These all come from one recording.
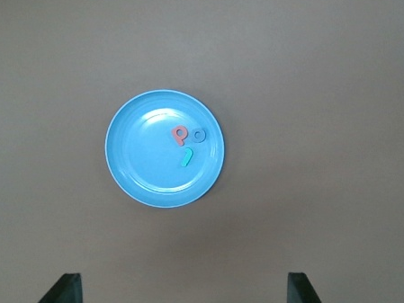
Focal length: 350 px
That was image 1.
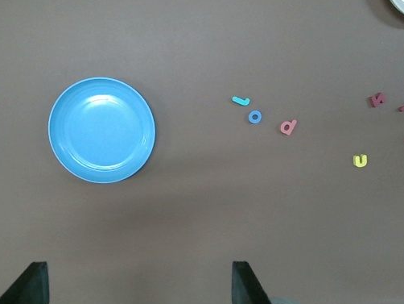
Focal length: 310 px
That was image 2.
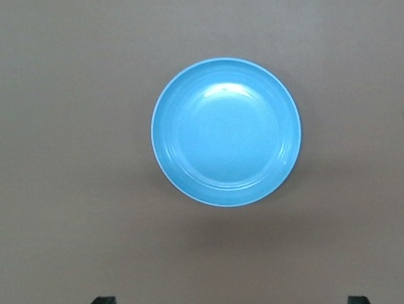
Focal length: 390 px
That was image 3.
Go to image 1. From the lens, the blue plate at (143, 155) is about 59.7 cm away.
